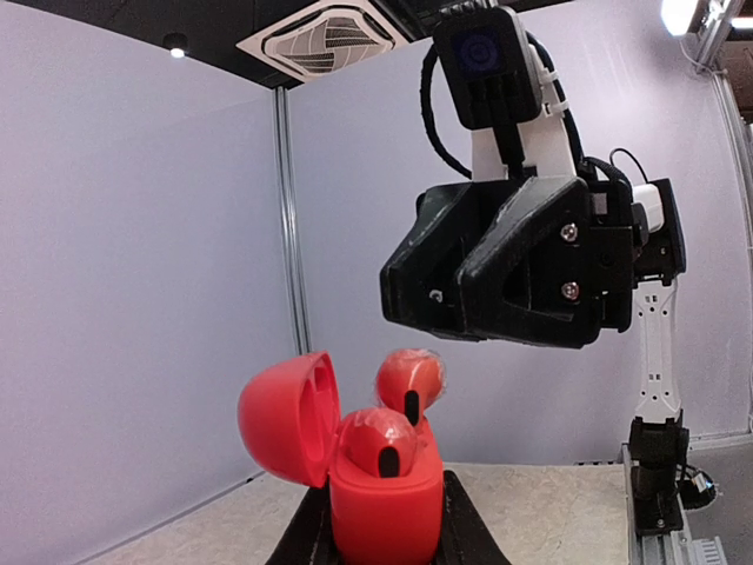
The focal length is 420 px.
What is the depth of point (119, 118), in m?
0.629
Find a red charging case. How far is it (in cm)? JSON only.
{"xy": [385, 518], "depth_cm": 6.0}
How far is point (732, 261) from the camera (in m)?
0.576
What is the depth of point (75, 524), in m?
0.466
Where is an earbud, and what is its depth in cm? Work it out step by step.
Location: (380, 440)
Edge pixels: (340, 442), (417, 442)
Span in the image = 417 - 340 = 77 px
Actual span ~ 1.3 cm
Depth = focal length * actual span / span in the image = 420 * 1.3 / 77 = 7.1 cm
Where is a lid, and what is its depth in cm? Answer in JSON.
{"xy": [288, 405], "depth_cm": 6.5}
